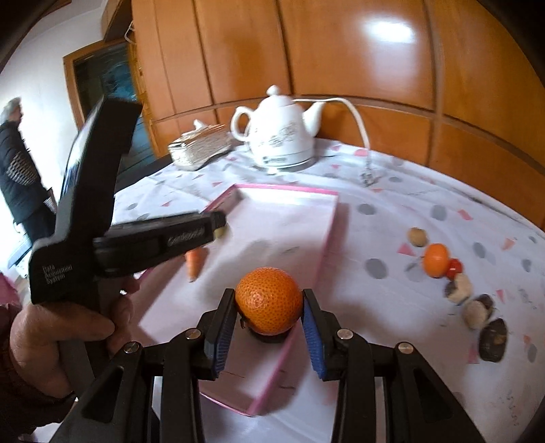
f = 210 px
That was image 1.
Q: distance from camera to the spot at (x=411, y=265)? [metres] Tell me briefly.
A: 0.214 metres from the camera.
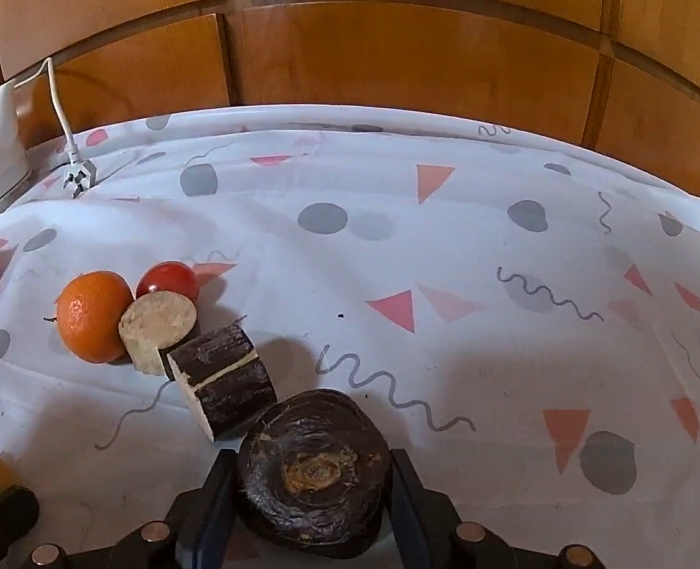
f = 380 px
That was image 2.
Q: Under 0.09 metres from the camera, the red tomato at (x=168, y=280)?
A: no
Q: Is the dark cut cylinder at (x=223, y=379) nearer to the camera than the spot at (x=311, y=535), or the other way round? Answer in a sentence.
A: It looks like the spot at (x=311, y=535) is nearer.
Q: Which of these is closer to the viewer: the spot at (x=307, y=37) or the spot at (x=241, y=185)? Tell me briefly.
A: Going with the spot at (x=241, y=185).
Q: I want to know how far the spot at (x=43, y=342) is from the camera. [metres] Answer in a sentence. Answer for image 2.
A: It's 0.150 metres away.
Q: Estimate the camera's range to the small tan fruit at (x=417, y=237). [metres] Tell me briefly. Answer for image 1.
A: Roughly 0.229 metres.
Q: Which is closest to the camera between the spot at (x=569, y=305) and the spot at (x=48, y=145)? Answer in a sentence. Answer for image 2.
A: Pretty sure it's the spot at (x=569, y=305).
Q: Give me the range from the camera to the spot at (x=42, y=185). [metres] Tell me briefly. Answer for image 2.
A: 0.336 metres, roughly.
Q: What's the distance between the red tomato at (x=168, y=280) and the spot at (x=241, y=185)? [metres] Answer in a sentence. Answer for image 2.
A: It comes to 0.118 metres.
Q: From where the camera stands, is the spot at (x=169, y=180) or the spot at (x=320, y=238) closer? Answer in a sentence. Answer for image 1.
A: The nearer one is the spot at (x=320, y=238).
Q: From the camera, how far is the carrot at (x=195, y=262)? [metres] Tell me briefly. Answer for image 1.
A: 0.253 metres, roughly.
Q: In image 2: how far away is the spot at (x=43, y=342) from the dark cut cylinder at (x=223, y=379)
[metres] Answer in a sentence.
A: They're about 0.127 metres apart.
